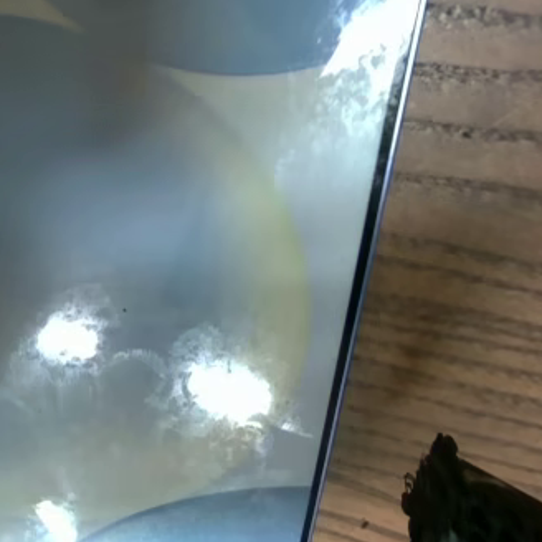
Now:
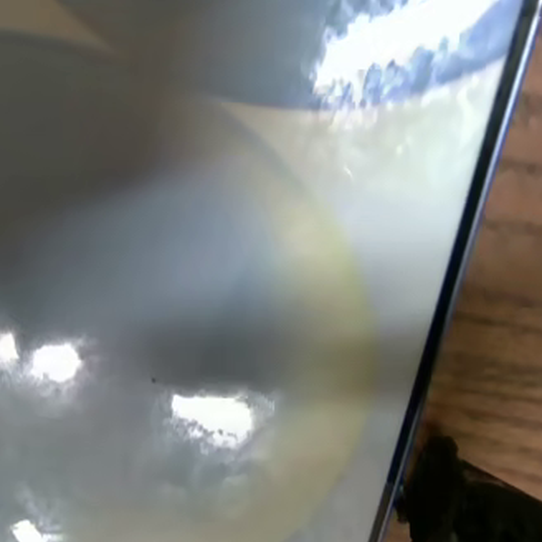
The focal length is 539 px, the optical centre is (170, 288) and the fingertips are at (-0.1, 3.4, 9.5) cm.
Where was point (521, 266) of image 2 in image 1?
[444, 216]
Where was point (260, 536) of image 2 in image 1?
[222, 454]
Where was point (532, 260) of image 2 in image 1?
[454, 210]
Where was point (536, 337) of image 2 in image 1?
[462, 281]
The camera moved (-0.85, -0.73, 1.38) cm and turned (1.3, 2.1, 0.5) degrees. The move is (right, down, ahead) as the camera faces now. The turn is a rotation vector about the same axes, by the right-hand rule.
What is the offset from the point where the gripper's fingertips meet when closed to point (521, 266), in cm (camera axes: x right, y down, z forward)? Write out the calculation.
Match in image 1: (444, 216)
Lens distortion: small
With the camera's turn undone = (444, 216) rotated by (-1.3, -2.1, -0.5) degrees = (418, 227)
Parallax in x = 418 − 521 = -103 px
Pixels from centre = 418 − 170 = 248 px
Depth = (focal length × move right − pixels from centre × move ahead) / parallax = (539 × (-0.85) − 248 × 1.38) / (-103) = (-458.15 − 342.24) / (-103) = -800.39 / (-103) = 7.8 cm
Right of the camera = (x − centre x) × depth / focal length = (521 − 170) × 7.8 / 539 = 5.1 cm
Down from the camera = (y − centre y) × depth / focal length = (266 − 288) × 7.8 / 539 = -0.3 cm
From the fingertips = (right, down, depth) − fingertips = (5.1, -0.3, 7.8) − (-0.1, 3.4, 9.5) = (5.2, -3.7, -1.7) cm
Between the fingers? no
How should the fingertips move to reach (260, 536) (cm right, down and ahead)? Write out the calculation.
Match in image 1: (222, 454)
Lens distortion: small
With the camera's turn undone = (222, 454) rotated by (-1.3, -2.1, -0.5) degrees = (204, 467)
Parallax in y = 467 − 536 = -69 px
Pixels from centre = 467 − 288 = 179 px
Depth = (focal length × move down − pixels from centre × move ahead) / parallax = (539 × (-0.73) − 179 × 1.38) / (-69) = (-393.47 − 247.02) / (-69) = -640.49 / (-69) = 9.3 cm
Right of the camera = (x − centre x) × depth / focal length = (260 − 170) × 9.3 / 539 = 1.6 cm
Down from the camera = (y − centre y) × depth / focal length = (536 − 288) × 9.3 / 539 = 4.3 cm
From the fingertips = (right, down, depth) − fingertips = (1.6, 4.3, 9.3) − (-0.1, 3.4, 9.5) = (1.7, 0.9, -0.2) cm
Between the fingers? yes
